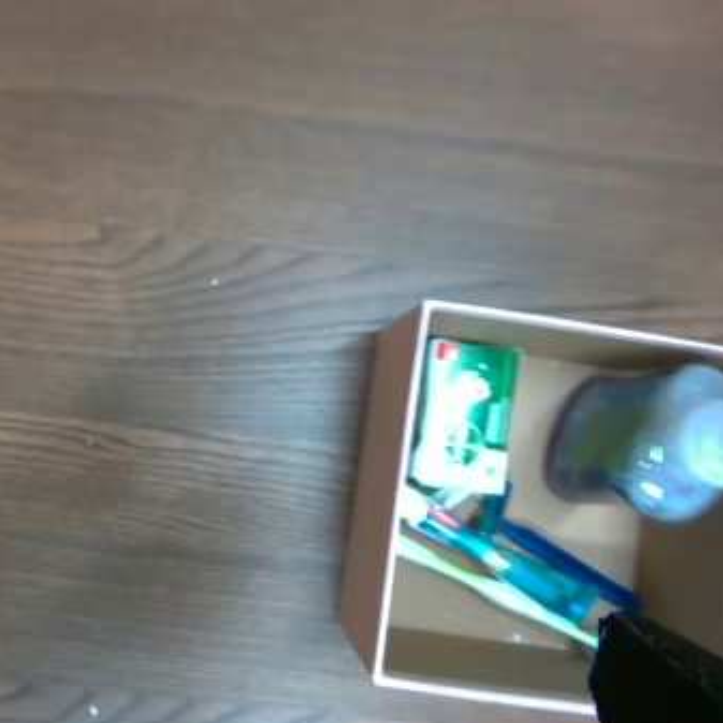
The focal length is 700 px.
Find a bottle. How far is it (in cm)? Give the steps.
Pixel: (664, 440)
Opposite edges: (714, 370), (714, 500)
Span in the image = 500 - 370 = 130 px
Actual span ≈ 6.3 cm
Depth = focal length · actual span / span in the image = 700 · 6.3 / 130 = 33.9 cm
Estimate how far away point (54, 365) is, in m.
0.429
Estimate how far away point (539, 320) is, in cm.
34.3
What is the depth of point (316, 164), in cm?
44.6
